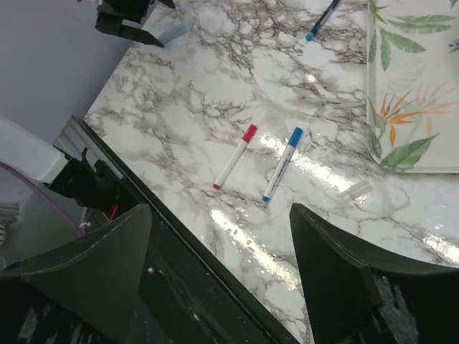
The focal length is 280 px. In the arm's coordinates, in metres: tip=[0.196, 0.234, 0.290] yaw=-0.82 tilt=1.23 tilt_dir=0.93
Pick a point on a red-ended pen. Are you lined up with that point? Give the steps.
Red-ended pen: pixel (249, 134)
Spot straight below the gripper: (318, 244)
Gap right in the picture ≈ -0.091 m
Gap up in the picture ≈ 0.181 m
Picture right, in the arm's axes = (cos(yaw), sin(yaw)) = (cos(-0.82), sin(-0.82)) = (0.682, -0.731)
Picture up, in the arm's axes = (-sin(yaw), cos(yaw)) = (0.731, 0.682)
Move = gap right · picture right + gap up · picture up = -0.091 · (0.682, -0.731) + 0.181 · (0.731, 0.682) = (0.070, 0.190) m
New position = tip + move = (0.196, 0.234) + (0.070, 0.190) = (0.266, 0.424) m
Distance to move = √(0.070² + 0.190²) = 0.202 m
Lined up (within 0.02 m)? 0.202 ≥ 0.02, so no
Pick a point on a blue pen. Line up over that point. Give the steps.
Blue pen: pixel (297, 134)
Spot straight below the gripper: (318, 244)
Gap right in the picture ≈ -0.013 m
Gap up in the picture ≈ 0.162 m
Picture right, in the arm's axes = (cos(yaw), sin(yaw)) = (cos(-0.82), sin(-0.82)) = (0.682, -0.731)
Picture up, in the arm's axes = (-sin(yaw), cos(yaw)) = (0.731, 0.682)
Move = gap right · picture right + gap up · picture up = -0.013 · (0.682, -0.731) + 0.162 · (0.731, 0.682) = (0.110, 0.120) m
New position = tip + move = (0.196, 0.234) + (0.110, 0.120) = (0.306, 0.354) m
Distance to move = √(0.110² + 0.120²) = 0.163 m
Lined up to begin with (within 0.02 m)? 0.163 ≥ 0.02, so no
